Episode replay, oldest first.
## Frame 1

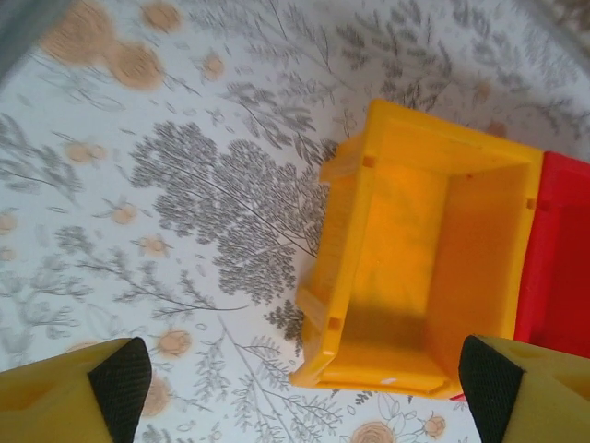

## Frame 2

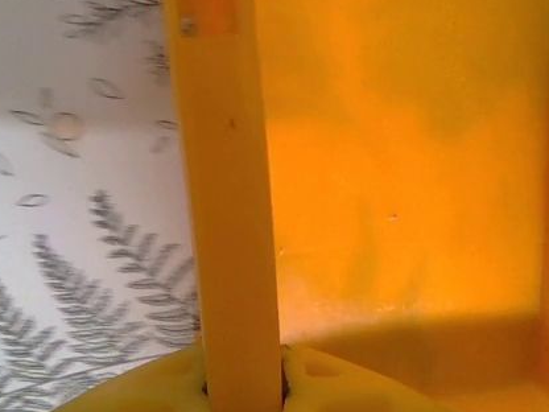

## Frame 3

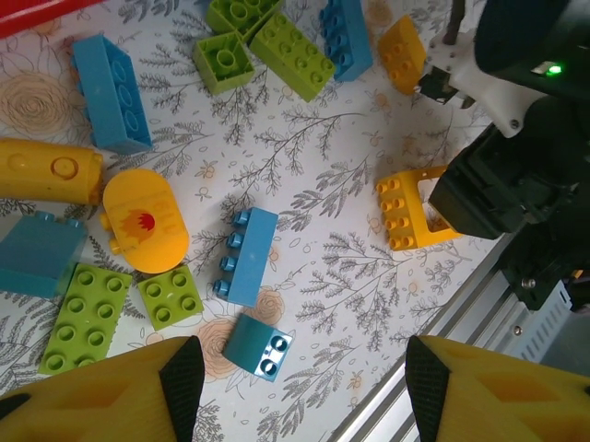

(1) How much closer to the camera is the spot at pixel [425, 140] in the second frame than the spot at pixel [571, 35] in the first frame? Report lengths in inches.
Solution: 7.2 inches
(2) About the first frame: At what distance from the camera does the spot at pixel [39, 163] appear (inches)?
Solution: 8.8 inches
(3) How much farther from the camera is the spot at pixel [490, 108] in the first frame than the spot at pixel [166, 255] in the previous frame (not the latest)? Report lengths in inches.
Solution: 6.3 inches
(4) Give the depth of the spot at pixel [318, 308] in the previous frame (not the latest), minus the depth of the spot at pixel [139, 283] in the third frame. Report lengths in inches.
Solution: -2.4 inches
